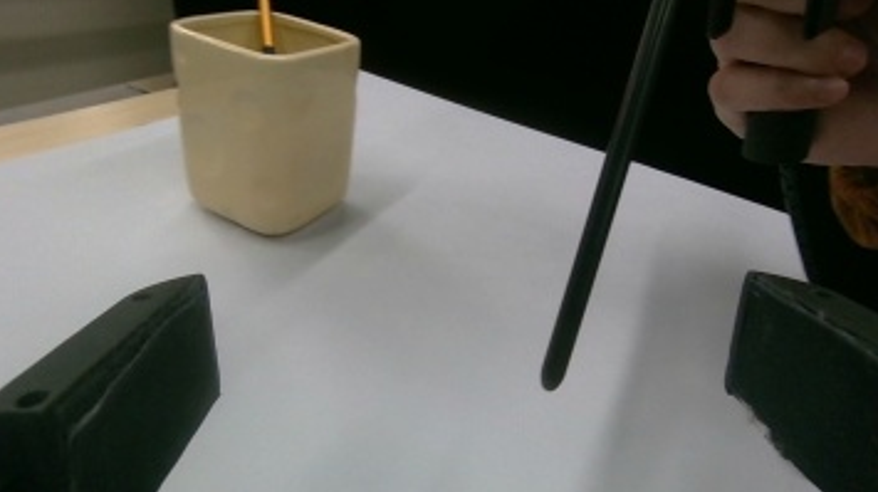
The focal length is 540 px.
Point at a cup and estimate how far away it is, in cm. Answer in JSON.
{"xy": [265, 102], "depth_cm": 27.1}
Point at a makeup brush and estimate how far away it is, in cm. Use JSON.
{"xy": [265, 38], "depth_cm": 32.4}
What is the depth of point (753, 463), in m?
0.237
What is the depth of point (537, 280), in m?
0.332
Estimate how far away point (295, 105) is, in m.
0.277
